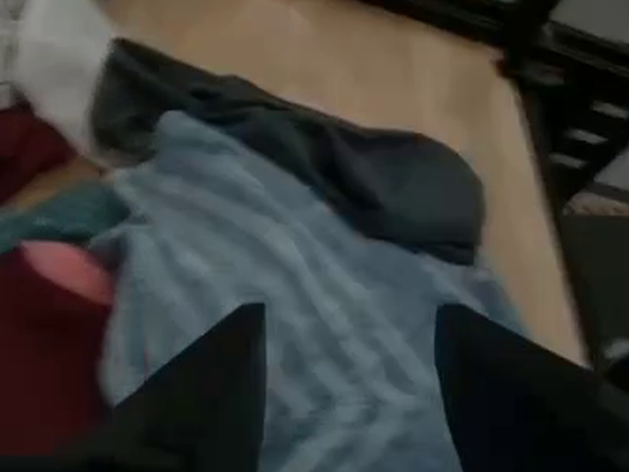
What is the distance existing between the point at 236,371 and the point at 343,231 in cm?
17.4

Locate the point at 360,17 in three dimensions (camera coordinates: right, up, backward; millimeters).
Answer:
(49, 236, -652)

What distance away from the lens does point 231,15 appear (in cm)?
57.2

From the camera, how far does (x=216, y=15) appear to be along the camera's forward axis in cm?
56.3

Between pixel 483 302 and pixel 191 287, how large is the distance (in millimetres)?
157

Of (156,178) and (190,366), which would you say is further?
(156,178)

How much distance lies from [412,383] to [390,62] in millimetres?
449

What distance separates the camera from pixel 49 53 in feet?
1.299

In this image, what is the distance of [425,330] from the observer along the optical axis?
24.8 cm

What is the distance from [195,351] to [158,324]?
5.16 inches

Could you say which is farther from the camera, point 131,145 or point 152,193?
point 131,145

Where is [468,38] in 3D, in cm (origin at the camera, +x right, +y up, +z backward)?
(18.1, 23.2, -71.2)

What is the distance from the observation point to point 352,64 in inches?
23.27

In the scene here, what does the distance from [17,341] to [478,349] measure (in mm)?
179

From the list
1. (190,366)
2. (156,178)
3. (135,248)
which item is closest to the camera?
(190,366)

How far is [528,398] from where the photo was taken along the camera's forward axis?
0.074m

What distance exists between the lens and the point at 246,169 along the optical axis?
0.817 feet

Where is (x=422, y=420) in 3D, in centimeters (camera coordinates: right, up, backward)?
(4.0, -6.9, -23.0)

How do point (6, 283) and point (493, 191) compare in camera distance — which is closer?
point (6, 283)

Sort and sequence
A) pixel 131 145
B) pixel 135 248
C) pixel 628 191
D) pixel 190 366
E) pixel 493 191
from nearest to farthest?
pixel 190 366
pixel 135 248
pixel 131 145
pixel 493 191
pixel 628 191

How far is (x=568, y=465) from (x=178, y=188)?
0.698 feet

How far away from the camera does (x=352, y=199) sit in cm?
37.3

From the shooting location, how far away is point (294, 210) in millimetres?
239
